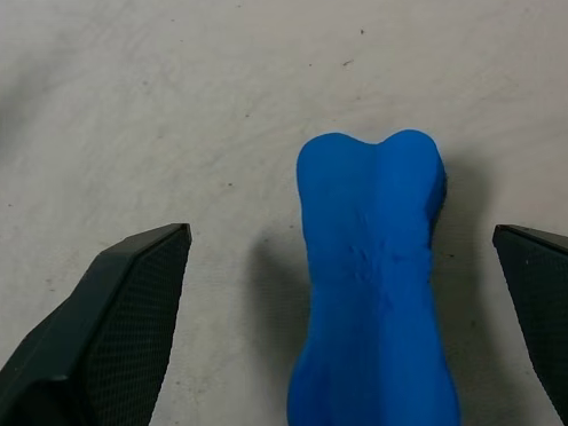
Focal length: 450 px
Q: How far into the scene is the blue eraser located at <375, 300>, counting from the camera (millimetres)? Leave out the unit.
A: 89
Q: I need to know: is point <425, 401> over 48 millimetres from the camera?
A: Yes.
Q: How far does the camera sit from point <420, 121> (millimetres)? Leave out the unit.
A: 129
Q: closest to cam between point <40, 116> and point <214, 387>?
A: point <214, 387>
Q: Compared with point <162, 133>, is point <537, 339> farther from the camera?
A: No.
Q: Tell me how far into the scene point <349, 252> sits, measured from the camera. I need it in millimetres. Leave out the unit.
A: 96
